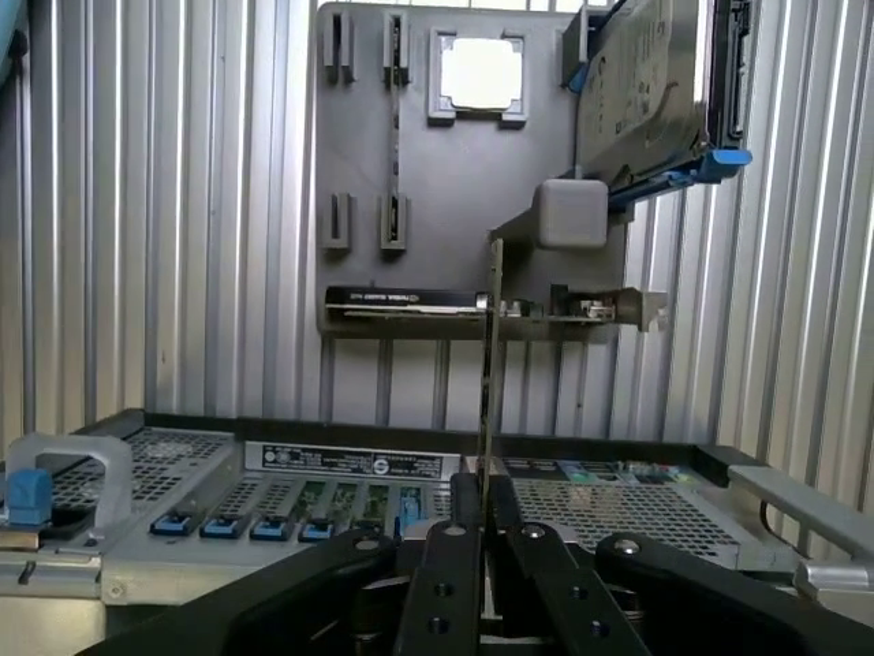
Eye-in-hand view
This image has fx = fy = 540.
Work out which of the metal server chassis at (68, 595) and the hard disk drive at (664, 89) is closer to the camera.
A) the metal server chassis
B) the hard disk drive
A)

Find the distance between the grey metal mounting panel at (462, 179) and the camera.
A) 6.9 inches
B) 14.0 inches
B)

